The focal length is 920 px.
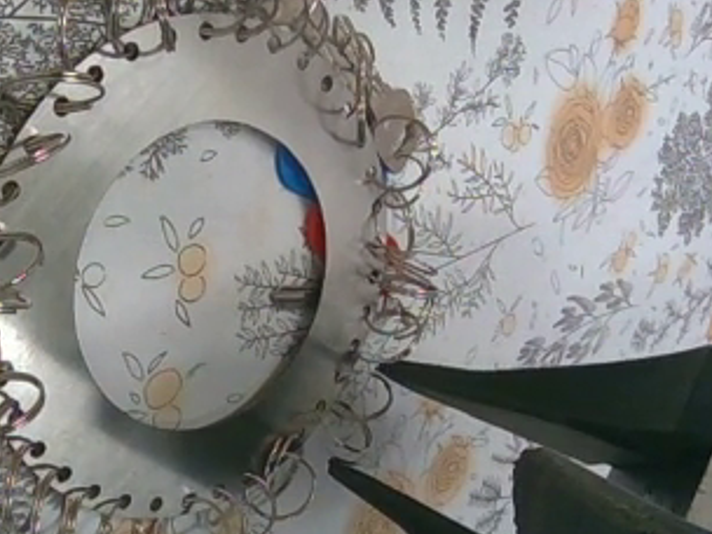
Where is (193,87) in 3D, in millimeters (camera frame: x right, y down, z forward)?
(-41, -45, 234)

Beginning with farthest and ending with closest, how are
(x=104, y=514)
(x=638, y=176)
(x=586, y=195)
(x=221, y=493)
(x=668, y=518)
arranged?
(x=638, y=176) → (x=586, y=195) → (x=221, y=493) → (x=104, y=514) → (x=668, y=518)

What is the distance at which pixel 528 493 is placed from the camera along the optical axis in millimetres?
144

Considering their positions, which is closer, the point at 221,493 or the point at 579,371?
the point at 579,371

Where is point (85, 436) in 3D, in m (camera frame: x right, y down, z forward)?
(-0.070, 0.044, 0.231)

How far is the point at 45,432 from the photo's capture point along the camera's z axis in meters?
0.22

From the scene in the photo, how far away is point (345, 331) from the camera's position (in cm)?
29.5

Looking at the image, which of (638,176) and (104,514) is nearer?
(104,514)

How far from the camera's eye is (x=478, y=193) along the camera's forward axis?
34.7 centimetres

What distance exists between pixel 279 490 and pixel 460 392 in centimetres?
7.1

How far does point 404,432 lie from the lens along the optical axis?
0.34m

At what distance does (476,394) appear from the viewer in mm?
266

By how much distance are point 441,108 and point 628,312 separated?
7.50 inches

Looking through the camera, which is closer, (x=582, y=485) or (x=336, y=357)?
(x=582, y=485)

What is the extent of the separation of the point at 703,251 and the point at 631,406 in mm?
317

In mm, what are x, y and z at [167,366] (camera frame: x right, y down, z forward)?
(-52, 28, 251)

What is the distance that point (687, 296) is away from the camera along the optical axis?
1.676 ft

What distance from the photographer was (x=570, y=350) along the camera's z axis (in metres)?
0.43

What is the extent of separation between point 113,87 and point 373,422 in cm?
16.2

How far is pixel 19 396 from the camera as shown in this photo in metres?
0.21

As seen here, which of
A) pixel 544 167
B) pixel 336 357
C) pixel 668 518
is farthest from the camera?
pixel 544 167

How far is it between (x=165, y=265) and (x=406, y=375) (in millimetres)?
86

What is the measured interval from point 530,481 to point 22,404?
0.13 m
